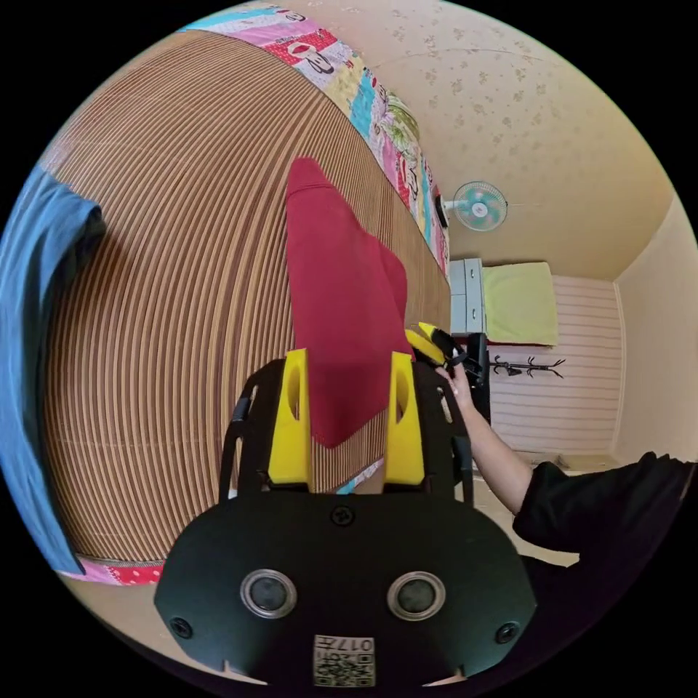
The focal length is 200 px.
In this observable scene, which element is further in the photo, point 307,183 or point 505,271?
point 505,271

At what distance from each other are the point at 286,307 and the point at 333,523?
20.1 centimetres

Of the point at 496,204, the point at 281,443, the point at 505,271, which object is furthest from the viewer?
the point at 505,271

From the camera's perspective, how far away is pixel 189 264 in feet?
0.40

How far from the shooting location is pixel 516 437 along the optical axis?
1.80 metres

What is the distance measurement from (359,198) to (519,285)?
213.8cm

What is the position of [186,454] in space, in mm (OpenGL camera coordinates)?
(-135, -80, -122)

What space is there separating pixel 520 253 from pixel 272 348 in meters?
2.39

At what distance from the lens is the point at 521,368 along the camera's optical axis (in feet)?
5.54

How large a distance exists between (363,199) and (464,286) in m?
1.83

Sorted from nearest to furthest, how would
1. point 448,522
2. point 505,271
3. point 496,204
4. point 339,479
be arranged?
1. point 448,522
2. point 339,479
3. point 496,204
4. point 505,271

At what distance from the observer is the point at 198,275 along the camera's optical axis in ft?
0.43

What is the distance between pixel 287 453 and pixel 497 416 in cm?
258.0

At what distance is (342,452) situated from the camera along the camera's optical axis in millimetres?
287

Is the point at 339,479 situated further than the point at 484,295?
No

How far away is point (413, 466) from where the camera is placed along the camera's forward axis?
65mm

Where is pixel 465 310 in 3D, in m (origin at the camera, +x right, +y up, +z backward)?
(1.088, 0.438, -1.758)

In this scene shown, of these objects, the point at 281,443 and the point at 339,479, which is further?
the point at 339,479

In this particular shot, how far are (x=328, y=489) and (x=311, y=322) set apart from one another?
23.3 cm

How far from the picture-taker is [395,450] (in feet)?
0.23

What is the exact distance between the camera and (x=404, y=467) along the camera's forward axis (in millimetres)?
64

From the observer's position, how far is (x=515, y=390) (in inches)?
71.04

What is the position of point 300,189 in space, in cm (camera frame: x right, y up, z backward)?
(-6.2, 20.0, -19.2)
